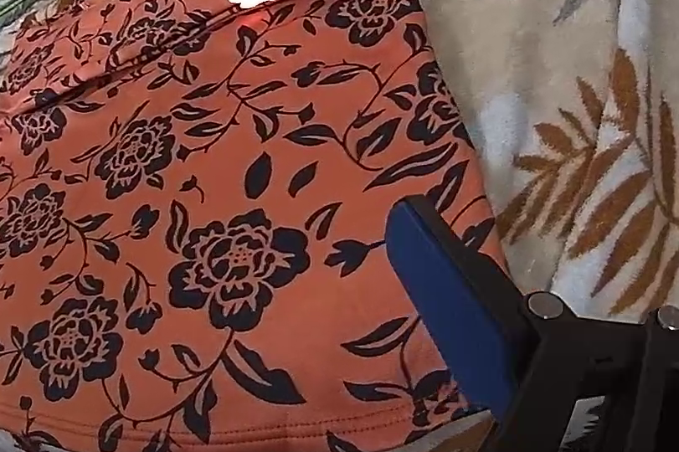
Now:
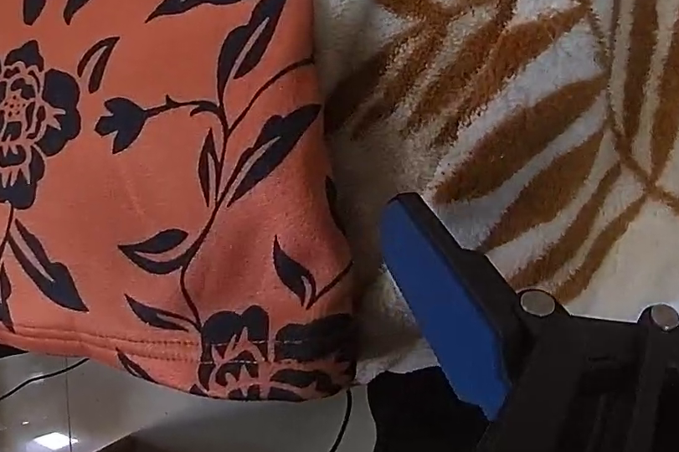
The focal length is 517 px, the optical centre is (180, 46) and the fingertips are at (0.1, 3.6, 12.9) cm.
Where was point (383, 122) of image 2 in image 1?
[528, 230]
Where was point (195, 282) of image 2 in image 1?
[412, 352]
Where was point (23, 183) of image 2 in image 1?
[247, 311]
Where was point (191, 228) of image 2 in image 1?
[409, 314]
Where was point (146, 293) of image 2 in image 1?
[364, 374]
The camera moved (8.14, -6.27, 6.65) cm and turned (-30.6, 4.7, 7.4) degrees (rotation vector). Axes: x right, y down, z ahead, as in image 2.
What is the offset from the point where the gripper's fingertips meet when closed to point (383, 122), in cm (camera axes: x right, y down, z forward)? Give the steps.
Match in image 1: (528, 230)
Lens distortion: too large to triangulate
Depth by eye ≈ 13.0 cm
Right of the camera ≈ 5.4 cm
Down from the camera ≈ 2.0 cm
Offset = (right, down, depth) - fingertips = (5.4, 2.0, 13.0) - (0.1, 3.6, 12.9) = (5.3, -1.6, 0.1) cm
Between the fingers? no
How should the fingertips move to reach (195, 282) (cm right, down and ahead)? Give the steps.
Match in image 1: (412, 352)
Lens distortion: too large to triangulate
Depth by eye ≈ 14.4 cm
Right of the camera ≈ 0.4 cm
Down from the camera ≈ 7.1 cm
Offset = (right, down, depth) - fingertips = (0.4, 7.1, 14.4) - (0.1, 3.6, 12.9) = (0.3, 3.5, 1.5) cm
Between the fingers? no
